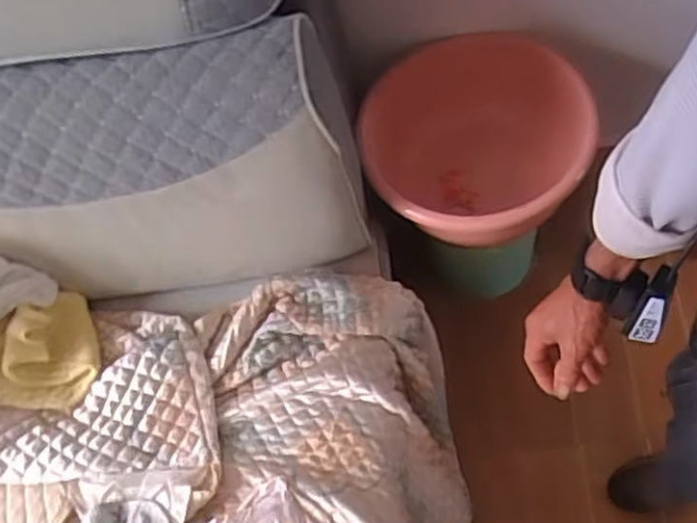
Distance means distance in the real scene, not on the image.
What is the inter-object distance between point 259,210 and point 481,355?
1.784ft

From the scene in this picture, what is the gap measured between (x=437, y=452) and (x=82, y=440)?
0.474m

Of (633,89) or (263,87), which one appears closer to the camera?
(263,87)

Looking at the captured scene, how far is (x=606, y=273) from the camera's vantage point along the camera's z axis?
0.571 meters

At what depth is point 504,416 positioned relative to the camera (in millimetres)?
1315

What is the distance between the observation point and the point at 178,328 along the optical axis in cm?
107.2

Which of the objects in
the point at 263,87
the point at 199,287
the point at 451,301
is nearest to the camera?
the point at 263,87

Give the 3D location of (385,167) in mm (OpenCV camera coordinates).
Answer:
(63, -150, 1181)

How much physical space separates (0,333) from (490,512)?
0.826 meters

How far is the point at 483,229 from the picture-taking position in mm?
1058

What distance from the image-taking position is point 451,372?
4.393 feet

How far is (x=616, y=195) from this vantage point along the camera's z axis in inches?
20.78

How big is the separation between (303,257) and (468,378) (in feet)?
1.414

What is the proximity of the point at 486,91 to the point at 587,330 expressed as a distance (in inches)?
27.03

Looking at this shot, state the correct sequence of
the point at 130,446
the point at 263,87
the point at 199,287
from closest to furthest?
the point at 263,87 < the point at 130,446 < the point at 199,287

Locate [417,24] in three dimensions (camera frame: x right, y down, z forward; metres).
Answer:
(0.105, -0.348, 1.087)

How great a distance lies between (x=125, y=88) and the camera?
0.923m

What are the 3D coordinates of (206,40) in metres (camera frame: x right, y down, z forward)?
(-0.160, -0.257, 0.904)

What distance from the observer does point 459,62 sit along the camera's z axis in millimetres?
1167

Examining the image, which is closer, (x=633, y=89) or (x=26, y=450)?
(x=26, y=450)

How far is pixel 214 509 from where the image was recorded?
95.6 cm

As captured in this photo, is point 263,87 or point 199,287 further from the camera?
point 199,287

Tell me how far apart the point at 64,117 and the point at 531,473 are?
3.067ft
